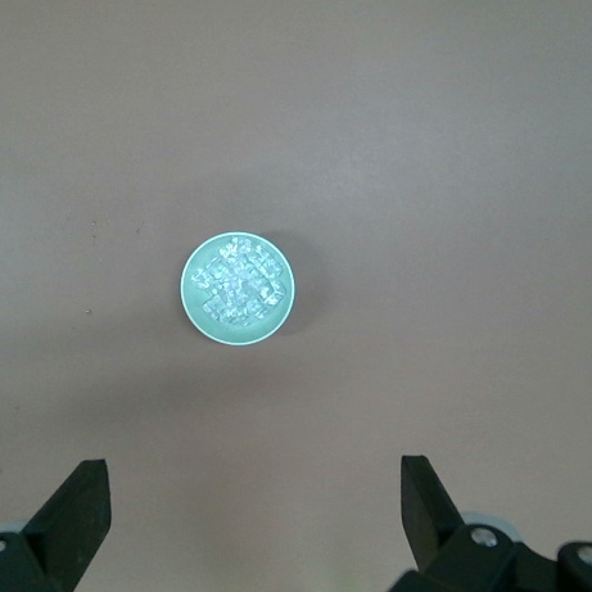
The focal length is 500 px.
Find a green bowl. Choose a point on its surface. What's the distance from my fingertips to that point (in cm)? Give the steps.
Where the fingertips would meet: pixel (255, 466), depth ≈ 16.4 cm
Green bowl: pixel (235, 335), depth ≈ 60.9 cm
Ahead = object depth − fingertip depth = 60.9 − 16.4 = 44.5 cm
Right of the fingertips ≈ -5.3 cm
Down from the fingertips ≈ 0.1 cm
Straight-line distance = √(ahead² + right² + down²) = √(44.5² + (-5.3)² + 0.1²) = 44.8 cm
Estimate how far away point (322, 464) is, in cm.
66.4
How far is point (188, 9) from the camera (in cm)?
59.7
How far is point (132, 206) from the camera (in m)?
0.63
